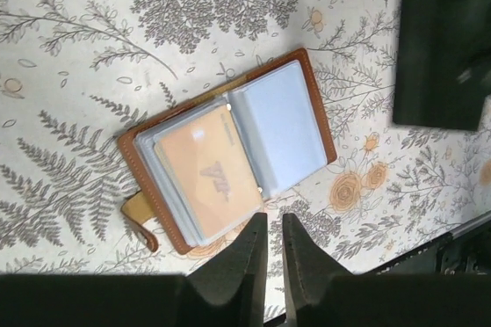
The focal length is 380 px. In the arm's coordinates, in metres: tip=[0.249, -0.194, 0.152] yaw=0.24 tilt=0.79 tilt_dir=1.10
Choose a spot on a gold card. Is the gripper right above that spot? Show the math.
Gold card: at (201, 154)
Where the gripper would land: (175, 148)
Gap right in the picture ~ 0.018 m
Gap up in the picture ~ -0.006 m
Picture right, in the arm's axes = (cos(yaw), sin(yaw)) = (cos(0.24), sin(0.24)) = (0.971, 0.238)
Picture up, in the arm's axes = (-sin(yaw), cos(yaw)) = (-0.238, 0.971)
Move = gap right * picture right + gap up * picture up = 0.018 * (0.971, 0.238) + (-0.006) * (-0.238, 0.971) = (0.019, -0.002) m
New position = tip + move = (0.249, -0.194) + (0.019, -0.002) = (0.268, -0.196) m
Length of the move = sqrt(0.019**2 + (-0.002)**2) = 0.019 m
Lined up (within 0.02 m)? 0.019 < 0.02, so yes
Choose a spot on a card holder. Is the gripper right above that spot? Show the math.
Card holder: at (286, 75)
Where the gripper would land: (175, 148)
Gap right in the picture ~ 0.091 m
Gap up in the picture ~ 0.044 m
Picture right, in the arm's axes = (cos(yaw), sin(yaw)) = (cos(0.24), sin(0.24)) = (0.971, 0.238)
Picture up, in the arm's axes = (-sin(yaw), cos(yaw)) = (-0.238, 0.971)
Move = gap right * picture right + gap up * picture up = 0.091 * (0.971, 0.238) + 0.044 * (-0.238, 0.971) = (0.078, 0.064) m
New position = tip + move = (0.249, -0.194) + (0.078, 0.064) = (0.327, -0.130) m
Length of the move = sqrt(0.078**2 + 0.064**2) = 0.101 m
Lined up (within 0.02 m)? 0.101 >= 0.02, so no
